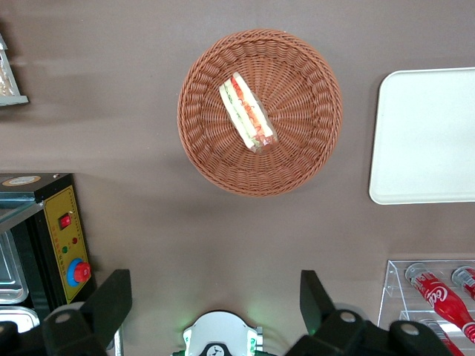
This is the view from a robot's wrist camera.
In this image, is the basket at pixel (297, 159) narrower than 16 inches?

Yes.

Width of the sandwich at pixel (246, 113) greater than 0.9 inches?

Yes.

